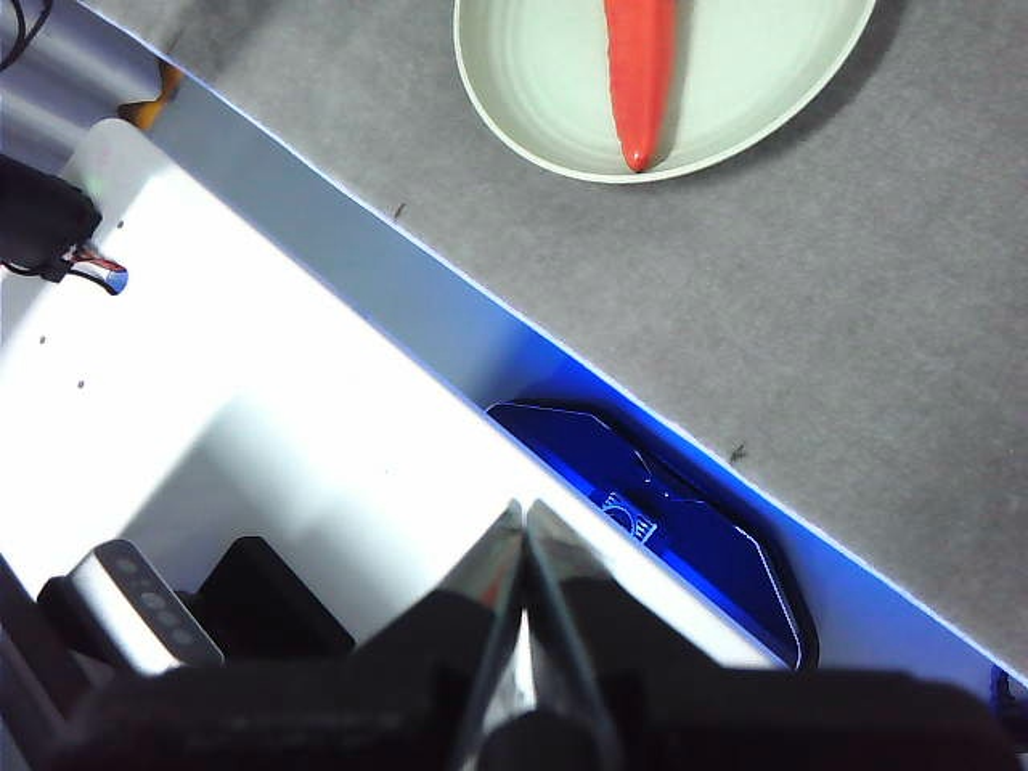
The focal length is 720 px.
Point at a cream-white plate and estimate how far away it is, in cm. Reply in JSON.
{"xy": [755, 57], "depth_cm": 33.3}
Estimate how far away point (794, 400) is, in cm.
30.9
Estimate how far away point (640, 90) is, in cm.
32.9
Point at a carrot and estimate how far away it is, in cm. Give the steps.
Position in the image: (640, 24)
Endpoints: (611, 85), (667, 85)
Size in pixels = 667 - 611 = 56 px
Real size ~ 2.6 cm
Distance = focal length * real size / size in pixels = 720 * 2.6 / 56 = 33.4 cm
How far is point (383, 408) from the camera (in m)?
0.376
